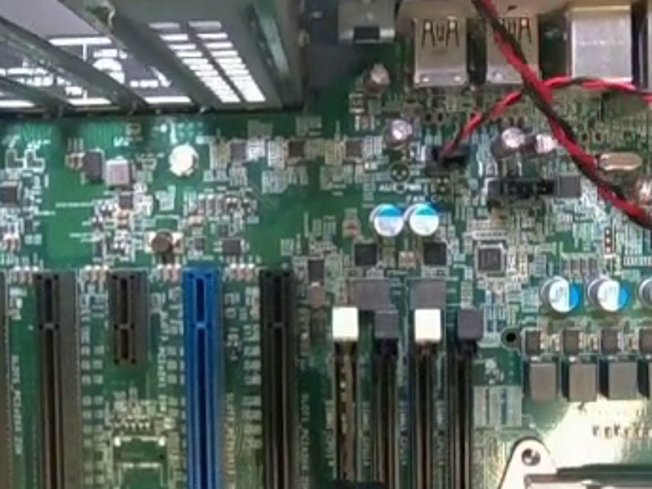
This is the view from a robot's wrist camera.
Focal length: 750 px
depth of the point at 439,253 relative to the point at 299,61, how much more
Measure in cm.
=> 3
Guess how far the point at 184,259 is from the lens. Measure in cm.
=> 21
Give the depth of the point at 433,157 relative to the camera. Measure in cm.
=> 19
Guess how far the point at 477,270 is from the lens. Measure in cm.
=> 21
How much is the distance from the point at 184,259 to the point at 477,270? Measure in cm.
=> 8
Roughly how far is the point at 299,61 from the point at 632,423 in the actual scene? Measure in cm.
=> 13
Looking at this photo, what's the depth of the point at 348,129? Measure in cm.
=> 20
